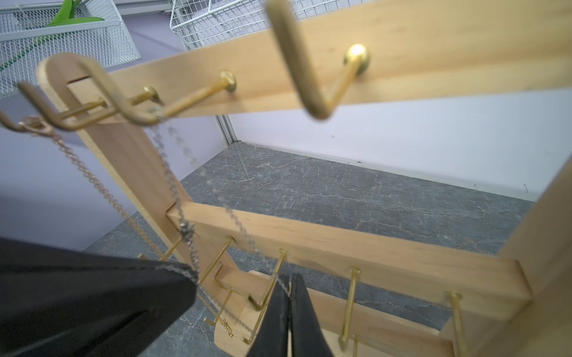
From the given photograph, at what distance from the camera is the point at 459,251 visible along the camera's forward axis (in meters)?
0.088

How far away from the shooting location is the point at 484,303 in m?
0.080

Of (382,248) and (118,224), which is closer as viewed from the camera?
(382,248)

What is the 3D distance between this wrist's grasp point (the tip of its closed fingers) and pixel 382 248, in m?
0.048

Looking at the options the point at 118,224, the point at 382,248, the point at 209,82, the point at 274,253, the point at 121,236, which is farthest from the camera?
the point at 118,224

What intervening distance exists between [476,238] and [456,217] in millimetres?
36

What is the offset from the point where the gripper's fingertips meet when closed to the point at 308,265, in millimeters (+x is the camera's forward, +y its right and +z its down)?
(20, 12, -1)

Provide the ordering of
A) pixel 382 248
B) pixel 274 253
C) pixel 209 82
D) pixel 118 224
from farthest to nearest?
pixel 118 224 > pixel 274 253 > pixel 382 248 > pixel 209 82

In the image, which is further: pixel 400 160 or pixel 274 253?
pixel 400 160

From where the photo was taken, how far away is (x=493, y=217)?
28.5cm

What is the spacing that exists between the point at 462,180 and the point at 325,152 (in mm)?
271

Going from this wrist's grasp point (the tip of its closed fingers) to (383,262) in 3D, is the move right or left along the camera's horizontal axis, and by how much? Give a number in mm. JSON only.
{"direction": "right", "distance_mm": 43}

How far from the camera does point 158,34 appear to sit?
20.13 inches

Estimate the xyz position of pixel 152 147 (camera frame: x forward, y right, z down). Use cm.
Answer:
(13.3, -9.0, -1.6)

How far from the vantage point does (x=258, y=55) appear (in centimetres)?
5.6

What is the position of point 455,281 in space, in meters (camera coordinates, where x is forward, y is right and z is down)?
(0.080, 0.067, 0.040)

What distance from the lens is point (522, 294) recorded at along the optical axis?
0.072 m

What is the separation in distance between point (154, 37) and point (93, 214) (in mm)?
430

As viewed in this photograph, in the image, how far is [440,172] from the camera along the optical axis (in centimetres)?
37.2

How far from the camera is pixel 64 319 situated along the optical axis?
0.165 feet

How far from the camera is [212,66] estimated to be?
0.063 meters

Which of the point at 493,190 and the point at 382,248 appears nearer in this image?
the point at 382,248

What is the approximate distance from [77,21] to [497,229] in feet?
2.362

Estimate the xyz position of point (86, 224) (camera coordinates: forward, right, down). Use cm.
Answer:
(46.5, -46.8, 11.0)

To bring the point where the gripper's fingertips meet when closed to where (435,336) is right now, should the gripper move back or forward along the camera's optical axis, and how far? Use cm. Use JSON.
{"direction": "forward", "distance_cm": 4.3}

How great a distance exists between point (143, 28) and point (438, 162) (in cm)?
70.7

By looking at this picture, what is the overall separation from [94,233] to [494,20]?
0.685 m
